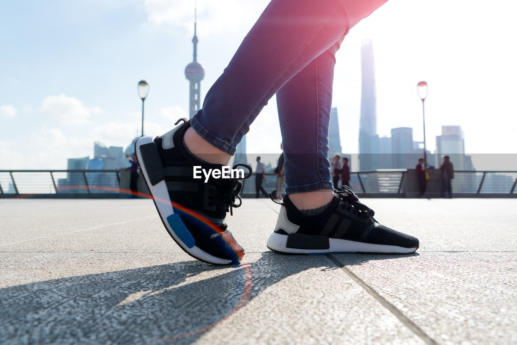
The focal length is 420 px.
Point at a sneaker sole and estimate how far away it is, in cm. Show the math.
Pixel: (335, 247)
Endpoints: (267, 243), (415, 250)
Size in the image = √((415 - 267)² + (250 - 243)²) = 148 px
Actual size ≈ 28.3 cm
Depth = focal length · actual size / size in the image = 420 · 28.3 / 148 = 80.3 cm
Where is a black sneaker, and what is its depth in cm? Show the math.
Pixel: (335, 229)
Endpoints: (276, 225), (417, 239)
Size in the image = √((417 - 276)² + (239 - 225)²) = 142 px
Actual size ≈ 27.0 cm
Depth = focal length · actual size / size in the image = 420 · 27.0 / 142 = 79.9 cm
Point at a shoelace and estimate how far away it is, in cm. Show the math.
Pixel: (232, 191)
Endpoints: (226, 211), (247, 164)
Size in the image = √((247 - 226)² + (211 - 164)²) = 51 px
Actual size ≈ 8.8 cm
Depth = focal length · actual size / size in the image = 420 · 8.8 / 51 = 72.5 cm
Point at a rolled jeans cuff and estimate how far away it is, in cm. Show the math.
Pixel: (309, 188)
Endpoints: (285, 191), (332, 184)
Size in the image = √((332 - 285)² + (191 - 184)²) = 48 px
Actual size ≈ 9.2 cm
Depth = focal length · actual size / size in the image = 420 · 9.2 / 48 = 80.5 cm
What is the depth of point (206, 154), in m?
0.682
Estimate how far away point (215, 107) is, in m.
0.661
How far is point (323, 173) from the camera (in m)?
0.829
